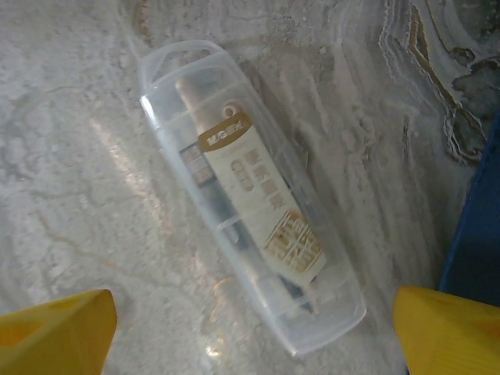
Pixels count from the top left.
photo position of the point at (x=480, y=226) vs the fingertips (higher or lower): higher
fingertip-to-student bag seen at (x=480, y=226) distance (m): 0.104
